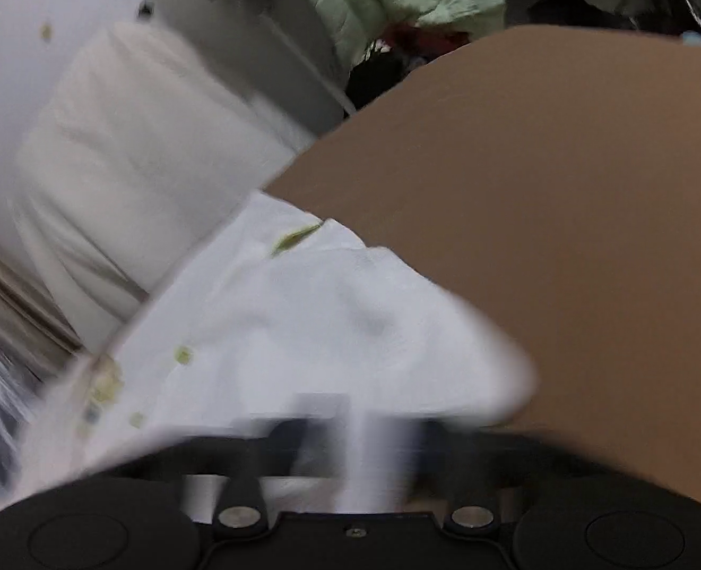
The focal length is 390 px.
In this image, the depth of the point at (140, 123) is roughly 72 centimetres.
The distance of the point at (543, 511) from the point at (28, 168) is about 115 centimetres.
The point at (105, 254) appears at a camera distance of 78 centimetres.
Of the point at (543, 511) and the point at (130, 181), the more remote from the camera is the point at (130, 181).
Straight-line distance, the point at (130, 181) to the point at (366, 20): 65 centimetres.
